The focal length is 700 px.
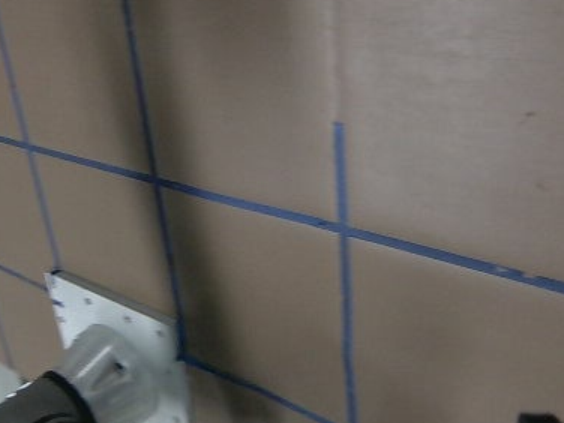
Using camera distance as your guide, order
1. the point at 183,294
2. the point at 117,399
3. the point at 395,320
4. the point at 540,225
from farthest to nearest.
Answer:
the point at 117,399, the point at 183,294, the point at 395,320, the point at 540,225

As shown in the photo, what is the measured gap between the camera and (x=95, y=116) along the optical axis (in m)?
0.773

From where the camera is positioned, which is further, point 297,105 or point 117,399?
point 117,399

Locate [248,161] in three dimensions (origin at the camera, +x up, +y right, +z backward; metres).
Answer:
(0.048, -0.032, -0.657)

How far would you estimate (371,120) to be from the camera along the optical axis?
0.554m

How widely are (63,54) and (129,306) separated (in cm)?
32.5

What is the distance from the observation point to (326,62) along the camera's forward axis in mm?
554

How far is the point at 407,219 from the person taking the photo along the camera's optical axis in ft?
1.890

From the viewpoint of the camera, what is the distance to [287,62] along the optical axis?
57.8 centimetres

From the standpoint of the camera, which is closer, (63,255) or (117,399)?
(117,399)

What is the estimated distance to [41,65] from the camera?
0.795 m

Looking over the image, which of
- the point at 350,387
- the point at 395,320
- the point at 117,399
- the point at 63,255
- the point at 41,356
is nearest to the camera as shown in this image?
the point at 395,320

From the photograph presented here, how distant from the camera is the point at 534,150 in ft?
1.594

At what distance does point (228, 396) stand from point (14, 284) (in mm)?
447

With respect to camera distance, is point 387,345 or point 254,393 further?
point 254,393

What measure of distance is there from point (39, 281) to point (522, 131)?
77.6 cm

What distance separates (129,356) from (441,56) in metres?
0.599

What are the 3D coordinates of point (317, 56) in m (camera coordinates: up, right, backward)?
(0.125, 0.028, -0.557)

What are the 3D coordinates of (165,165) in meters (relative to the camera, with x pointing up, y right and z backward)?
(0.049, -0.124, -0.735)

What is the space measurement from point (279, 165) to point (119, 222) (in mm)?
286

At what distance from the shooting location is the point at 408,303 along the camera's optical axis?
0.614 metres

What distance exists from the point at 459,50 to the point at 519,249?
0.155m

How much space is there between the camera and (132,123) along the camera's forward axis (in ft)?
2.423
